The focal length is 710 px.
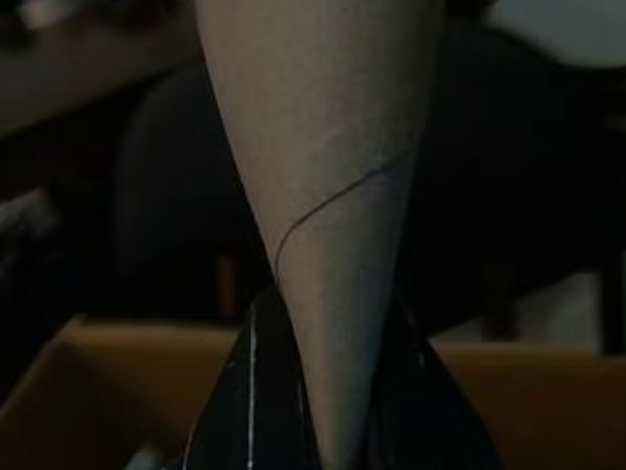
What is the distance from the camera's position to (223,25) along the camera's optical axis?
0.313 feet

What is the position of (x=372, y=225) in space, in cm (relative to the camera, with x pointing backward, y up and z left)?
(-8.1, 0.1, -0.7)

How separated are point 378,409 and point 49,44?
2.906 ft

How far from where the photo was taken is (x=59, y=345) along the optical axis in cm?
54.0

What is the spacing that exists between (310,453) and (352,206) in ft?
0.09

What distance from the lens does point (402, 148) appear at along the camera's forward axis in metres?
0.09

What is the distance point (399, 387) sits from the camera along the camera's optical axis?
0.244ft

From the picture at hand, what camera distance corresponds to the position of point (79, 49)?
0.81 m

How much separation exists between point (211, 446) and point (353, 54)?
1.91 inches

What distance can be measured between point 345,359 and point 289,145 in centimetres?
2.6

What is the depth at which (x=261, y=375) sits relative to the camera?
7.6 centimetres

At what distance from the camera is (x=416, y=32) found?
0.09m

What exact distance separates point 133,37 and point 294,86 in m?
0.77

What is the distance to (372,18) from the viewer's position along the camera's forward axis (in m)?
0.09

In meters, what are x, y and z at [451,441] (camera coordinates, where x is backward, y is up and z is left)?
(-0.072, -0.020, -0.013)

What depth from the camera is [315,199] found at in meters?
0.08

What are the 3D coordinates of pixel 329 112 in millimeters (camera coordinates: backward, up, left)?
(-85, 15, -2)
